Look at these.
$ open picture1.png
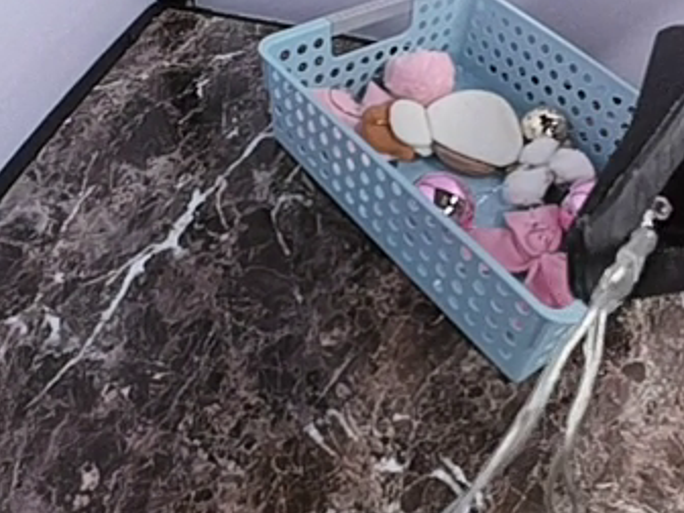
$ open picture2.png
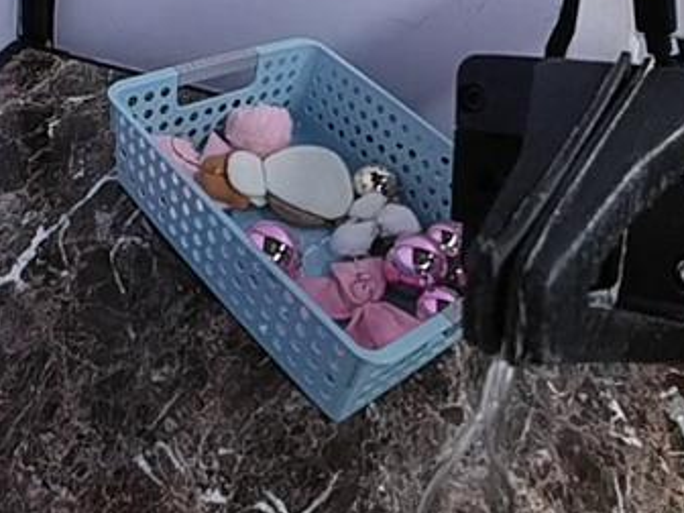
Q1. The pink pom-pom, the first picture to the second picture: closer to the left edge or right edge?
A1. left edge

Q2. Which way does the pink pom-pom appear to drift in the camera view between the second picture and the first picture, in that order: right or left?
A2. right

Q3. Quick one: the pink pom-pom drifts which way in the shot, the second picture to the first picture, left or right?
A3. right

